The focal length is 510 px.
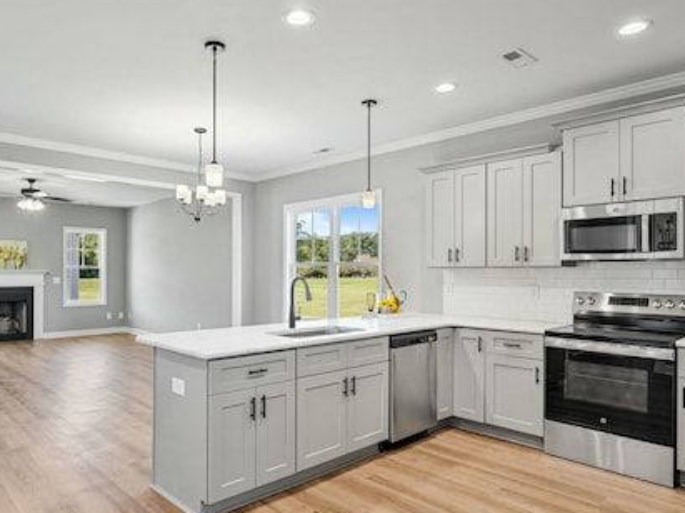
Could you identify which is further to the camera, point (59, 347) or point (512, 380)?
point (59, 347)

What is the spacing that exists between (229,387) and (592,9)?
2850 mm

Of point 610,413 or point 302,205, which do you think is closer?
point 610,413

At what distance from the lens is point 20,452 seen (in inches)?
138

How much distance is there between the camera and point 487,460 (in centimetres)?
373

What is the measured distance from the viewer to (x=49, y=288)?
9483mm

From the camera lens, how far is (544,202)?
14.0ft

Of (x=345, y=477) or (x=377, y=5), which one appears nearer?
(x=377, y=5)

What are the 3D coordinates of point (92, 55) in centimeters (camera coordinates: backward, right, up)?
(-328, -167, 133)

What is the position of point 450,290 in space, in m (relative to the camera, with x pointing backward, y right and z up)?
(-5.12, 1.04, -0.34)

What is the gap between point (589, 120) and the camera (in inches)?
157

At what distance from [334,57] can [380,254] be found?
271 cm

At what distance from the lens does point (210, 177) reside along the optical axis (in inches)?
133

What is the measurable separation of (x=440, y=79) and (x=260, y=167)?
136 inches

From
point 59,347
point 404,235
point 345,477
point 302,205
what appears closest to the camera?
point 345,477

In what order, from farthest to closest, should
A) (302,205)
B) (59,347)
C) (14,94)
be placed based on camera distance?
(59,347), (302,205), (14,94)

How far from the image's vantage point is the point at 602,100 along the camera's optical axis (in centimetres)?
428

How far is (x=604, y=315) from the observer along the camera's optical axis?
416 cm

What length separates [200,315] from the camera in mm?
8233

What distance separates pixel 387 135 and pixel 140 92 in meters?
2.52

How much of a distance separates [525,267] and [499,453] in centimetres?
152

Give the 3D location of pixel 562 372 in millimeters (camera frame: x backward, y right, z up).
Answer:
(-3806, 1554, -831)

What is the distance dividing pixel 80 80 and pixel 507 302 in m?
3.99
